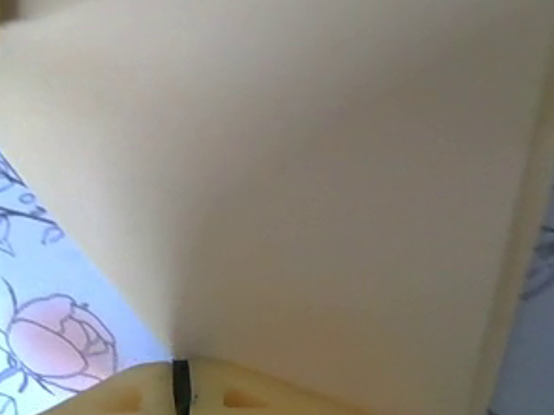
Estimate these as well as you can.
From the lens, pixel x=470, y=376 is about 8.3 cm away.
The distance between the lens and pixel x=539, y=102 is 6.7 cm.
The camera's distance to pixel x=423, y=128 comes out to 7.2 cm.
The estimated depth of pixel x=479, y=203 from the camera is 7.4 cm.
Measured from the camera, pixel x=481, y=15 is 6.5 cm away.
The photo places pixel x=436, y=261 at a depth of 7.8 cm.
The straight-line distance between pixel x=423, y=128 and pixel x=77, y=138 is 4.0 cm.
